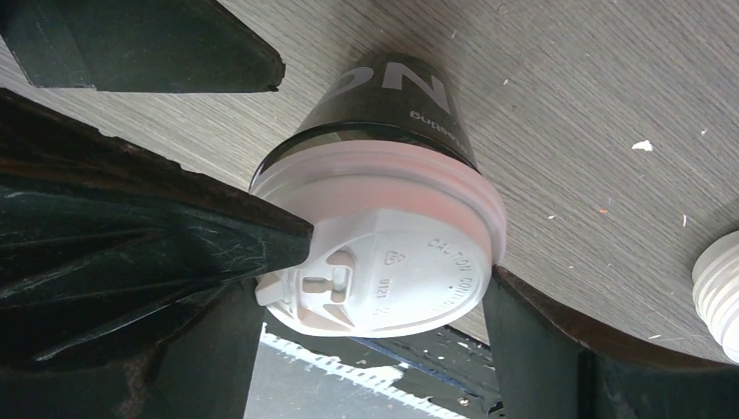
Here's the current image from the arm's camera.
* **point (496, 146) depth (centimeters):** 23.1
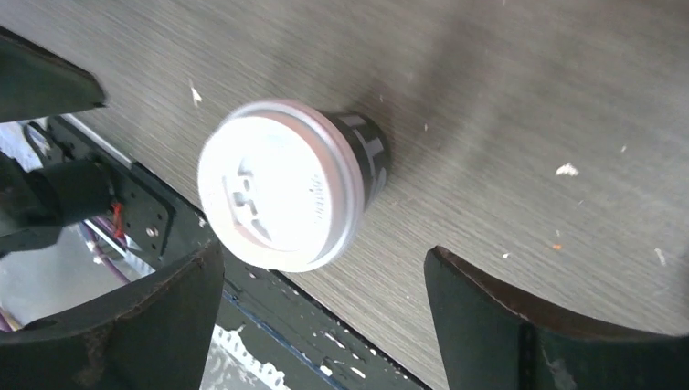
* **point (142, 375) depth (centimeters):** 8.3
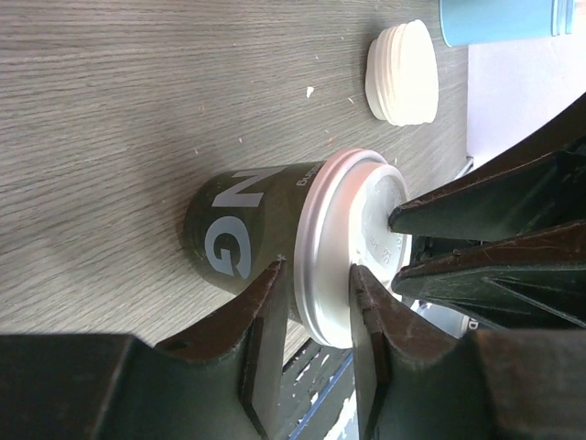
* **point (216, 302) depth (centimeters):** 23.9
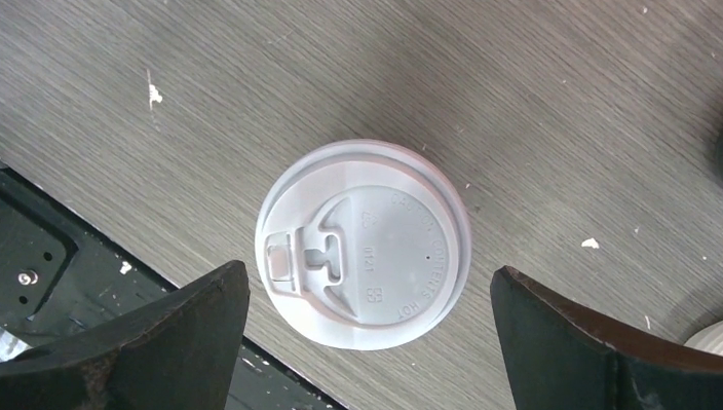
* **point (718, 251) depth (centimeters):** 25.5
